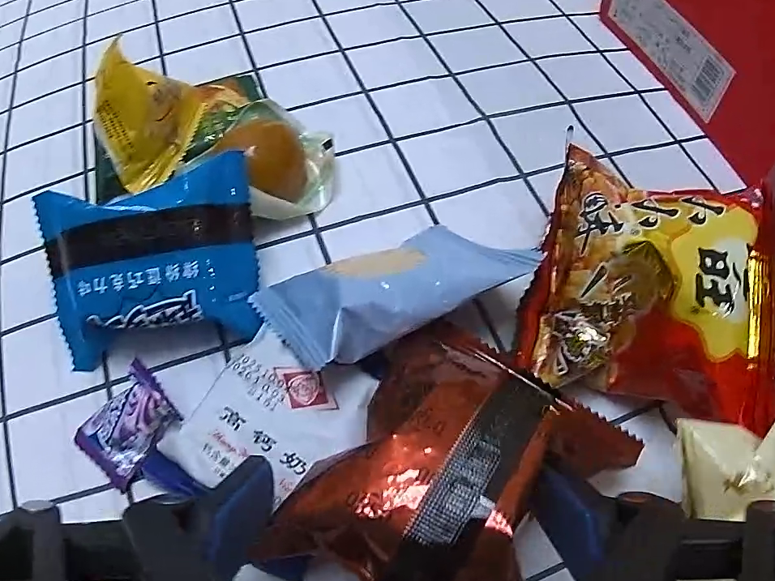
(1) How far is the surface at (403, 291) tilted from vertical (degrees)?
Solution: 76°
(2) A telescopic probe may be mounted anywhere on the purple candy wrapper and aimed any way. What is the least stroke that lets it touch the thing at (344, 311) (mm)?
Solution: 42mm
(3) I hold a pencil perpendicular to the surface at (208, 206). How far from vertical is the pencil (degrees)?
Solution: 44°
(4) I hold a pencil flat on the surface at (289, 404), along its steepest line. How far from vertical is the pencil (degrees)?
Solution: 87°
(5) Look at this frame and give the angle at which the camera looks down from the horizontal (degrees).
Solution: 59°
